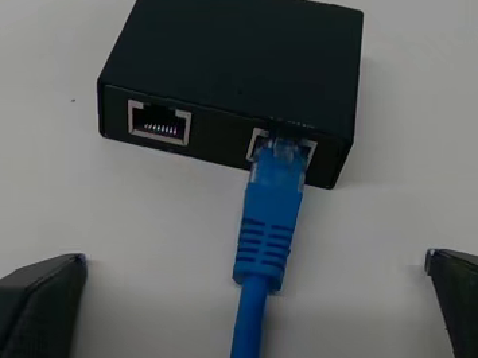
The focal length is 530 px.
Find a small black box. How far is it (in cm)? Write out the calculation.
Location: (220, 63)
Edges: (114, 46), (356, 102)
Apparent span = sqrt((356 - 114)^2 + (102 - 46)^2) = 248 px
Physical span: about 5.4 cm
Distance from the camera = focal length * physical span / apparent span = 530 * 5.4 / 248 = 11.5 cm
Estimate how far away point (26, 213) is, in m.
0.12
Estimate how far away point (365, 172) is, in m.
0.13
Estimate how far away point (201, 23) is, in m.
0.12
